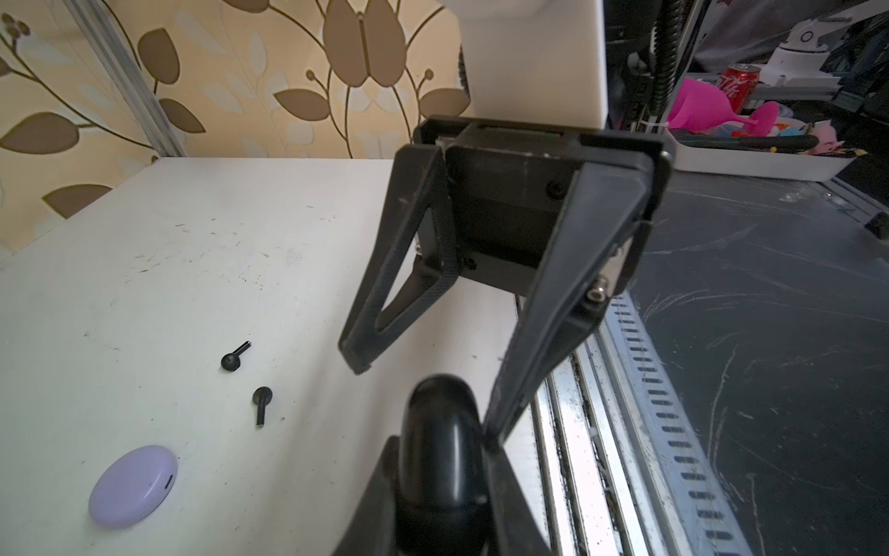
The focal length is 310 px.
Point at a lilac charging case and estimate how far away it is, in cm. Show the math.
Position in the image: (134, 485)
Endpoints: (111, 464), (155, 508)
Apparent span = √((155 − 111)² + (508 − 464)²) = 62 px
Physical span ≈ 4.8 cm
Distance = focal length × physical span / apparent span = 310 × 4.8 / 62 = 24.0 cm
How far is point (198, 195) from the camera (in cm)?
54.3
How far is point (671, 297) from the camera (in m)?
0.359
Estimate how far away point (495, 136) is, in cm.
11.9
